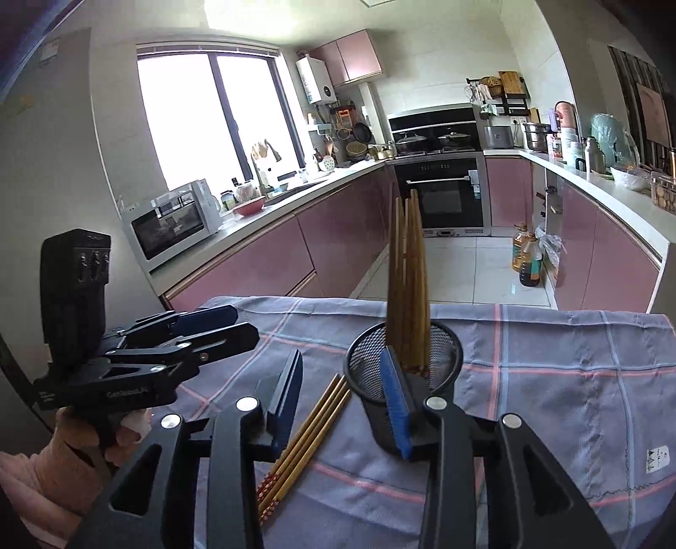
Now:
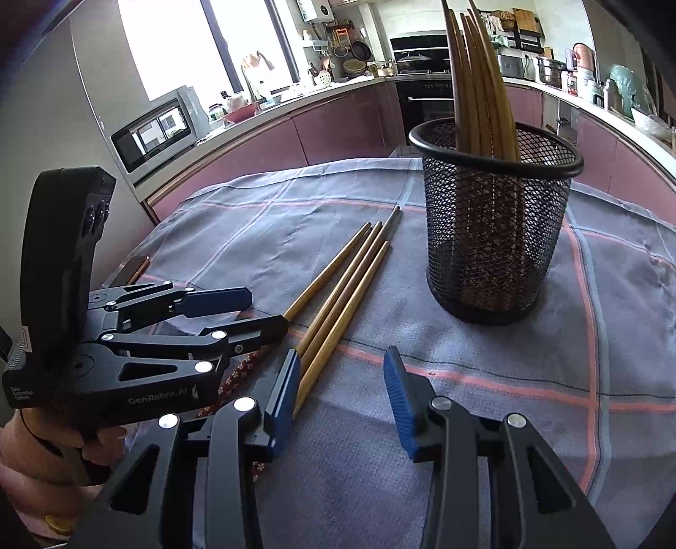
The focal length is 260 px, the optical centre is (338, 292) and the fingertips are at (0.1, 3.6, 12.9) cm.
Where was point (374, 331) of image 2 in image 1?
[331, 456]
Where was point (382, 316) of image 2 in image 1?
[337, 447]
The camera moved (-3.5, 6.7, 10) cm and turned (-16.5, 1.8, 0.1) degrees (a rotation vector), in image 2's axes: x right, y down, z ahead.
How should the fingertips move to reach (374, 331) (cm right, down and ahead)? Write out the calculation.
In image 1: (331, 456)
Lens distortion: large, but it has little effect on this depth
Corrected for the turn = (331, 456) rotated by (16.5, -1.8, -0.1) degrees = (324, 365)
Parallax in x = 324 - 374 = -50 px
Pixels from centre = 324 - 338 = -14 px
Depth = (focal length * move right - pixels from centre * move ahead) / parallax = (260 * (-3.5) - (-14) * 10) / (-50) = (-910 - (-140)) / (-50) = -770 / (-50) = 15.4 cm
Right of the camera = (x - centre x) * depth / focal length = (374 - 338) * 15.4 / 260 = 2.1 cm
Down from the camera = (y - centre y) * depth / focal length = (331 - 292) * 15.4 / 260 = 2.3 cm
From the fingertips = (right, down, depth) - fingertips = (2.1, 2.3, 15.4) - (0.1, 3.6, 12.9) = (2.0, -1.3, 2.5) cm
Between the fingers? no
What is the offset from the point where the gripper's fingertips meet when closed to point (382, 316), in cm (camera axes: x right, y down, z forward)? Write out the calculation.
In image 1: (337, 447)
Lens distortion: large, but it has little effect on this depth
Corrected for the turn = (337, 447) rotated by (16.5, -1.8, -0.1) degrees = (330, 358)
Parallax in x = 330 - 382 = -52 px
Pixels from centre = 330 - 338 = -8 px
Depth = (focal length * move right - pixels from centre * move ahead) / parallax = (260 * (-3.5) - (-8) * 10) / (-52) = (-910 - (-80)) / (-52) = -830 / (-52) = 16.0 cm
Right of the camera = (x - centre x) * depth / focal length = (382 - 338) * 16.0 / 260 = 2.7 cm
Down from the camera = (y - centre y) * depth / focal length = (316 - 292) * 16.0 / 260 = 1.5 cm
From the fingertips = (right, down, depth) - fingertips = (2.7, 1.5, 16.0) - (0.1, 3.6, 12.9) = (2.6, -2.1, 3.1) cm
Between the fingers? no
